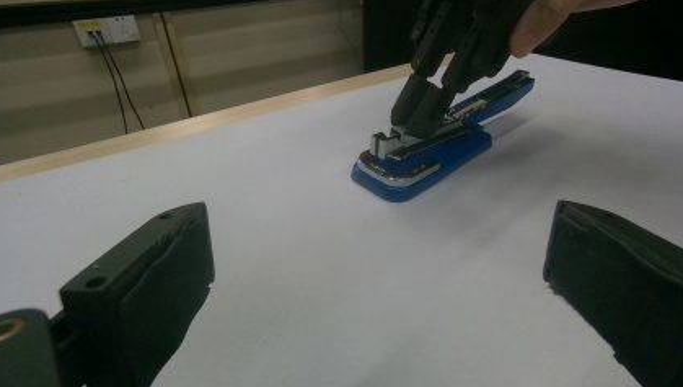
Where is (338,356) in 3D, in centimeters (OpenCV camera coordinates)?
(-0.2, 7.6, 16.4)

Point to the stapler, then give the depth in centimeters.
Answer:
(427, 155), 27.9 centimeters

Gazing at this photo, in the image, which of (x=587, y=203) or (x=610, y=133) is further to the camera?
(x=610, y=133)

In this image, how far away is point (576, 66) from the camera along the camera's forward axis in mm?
510

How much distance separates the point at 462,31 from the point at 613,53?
0.754 metres

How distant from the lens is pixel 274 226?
242 millimetres

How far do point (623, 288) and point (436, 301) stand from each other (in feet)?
0.407

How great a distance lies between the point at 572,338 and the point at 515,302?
0.028 meters

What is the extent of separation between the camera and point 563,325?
0.173 meters

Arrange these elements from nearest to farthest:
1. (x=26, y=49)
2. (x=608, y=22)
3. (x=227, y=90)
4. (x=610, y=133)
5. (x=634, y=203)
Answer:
1. (x=634, y=203)
2. (x=610, y=133)
3. (x=608, y=22)
4. (x=26, y=49)
5. (x=227, y=90)

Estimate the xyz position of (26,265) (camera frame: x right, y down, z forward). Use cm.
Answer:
(-19.6, 4.5, 21.8)

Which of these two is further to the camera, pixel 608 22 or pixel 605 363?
pixel 608 22

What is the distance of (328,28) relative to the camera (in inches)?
63.90

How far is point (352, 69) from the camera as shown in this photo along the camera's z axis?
5.933 ft

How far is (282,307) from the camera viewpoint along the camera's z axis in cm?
18.7

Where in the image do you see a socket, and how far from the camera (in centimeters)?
[105,30], 111.7 centimeters

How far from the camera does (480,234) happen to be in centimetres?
22.8

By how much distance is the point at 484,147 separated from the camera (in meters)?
0.314

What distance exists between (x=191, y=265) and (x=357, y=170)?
0.685 feet
